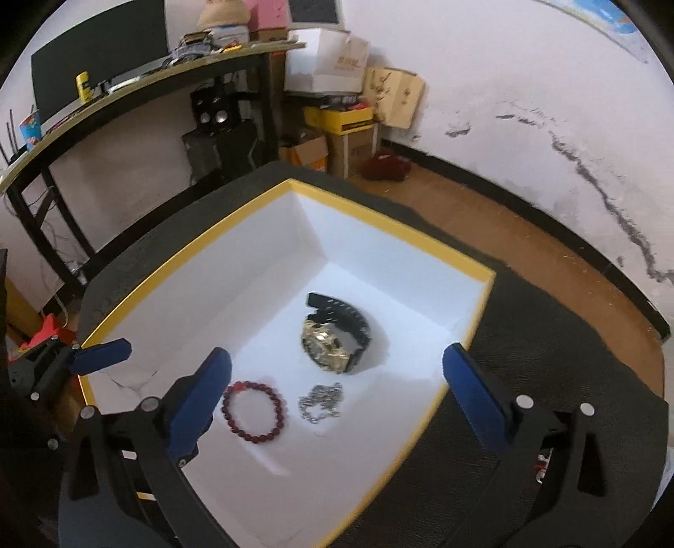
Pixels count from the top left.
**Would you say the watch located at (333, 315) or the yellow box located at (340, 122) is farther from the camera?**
Probably the yellow box.

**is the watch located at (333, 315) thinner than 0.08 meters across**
yes

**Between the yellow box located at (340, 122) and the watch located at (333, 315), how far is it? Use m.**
Best guess: 1.073 meters.

